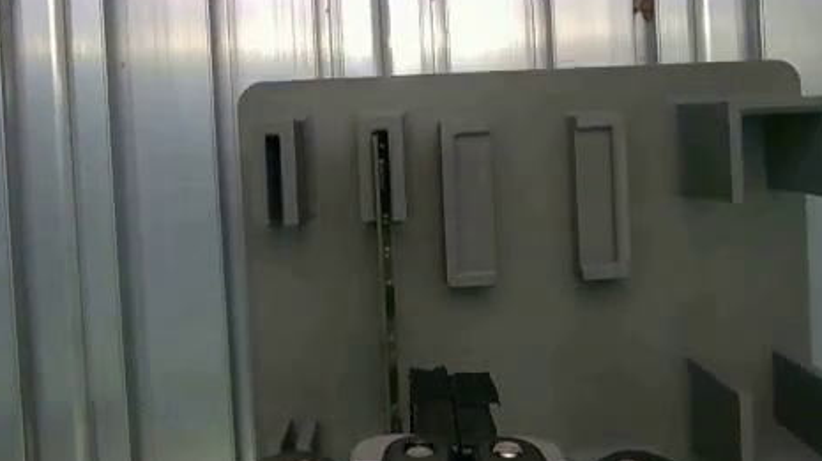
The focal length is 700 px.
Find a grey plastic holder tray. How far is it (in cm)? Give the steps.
Pixel: (571, 264)
Edges: (250, 300), (805, 276)
Apparent span = sqrt((805 - 250)^2 + (300 - 276)^2) = 556 px
Actual span: about 20.5 cm
Depth = focal length * actual span / apparent span = 700 * 20.5 / 556 = 25.8 cm
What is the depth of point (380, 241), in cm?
23.9
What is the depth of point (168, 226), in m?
0.26
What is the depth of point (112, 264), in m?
0.26
